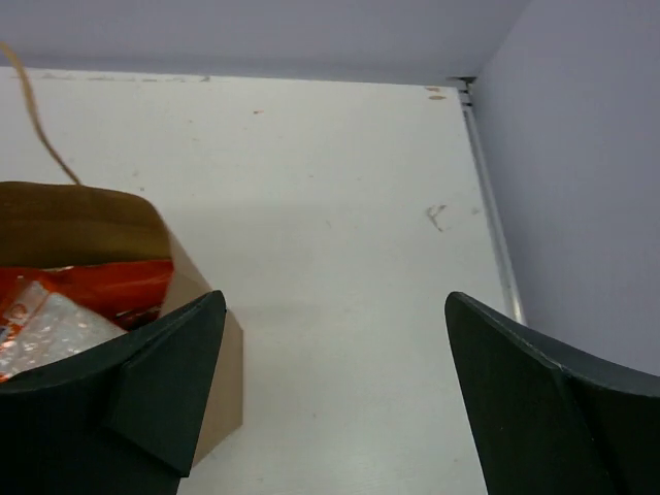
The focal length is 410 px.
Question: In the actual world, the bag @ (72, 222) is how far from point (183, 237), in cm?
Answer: 27.2 cm

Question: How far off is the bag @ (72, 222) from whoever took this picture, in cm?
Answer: 29.3 cm

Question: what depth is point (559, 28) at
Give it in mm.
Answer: 559 mm

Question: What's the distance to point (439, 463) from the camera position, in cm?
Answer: 52.7 cm

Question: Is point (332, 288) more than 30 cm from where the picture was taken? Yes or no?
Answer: yes

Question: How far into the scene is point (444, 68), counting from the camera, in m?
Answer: 0.725 m

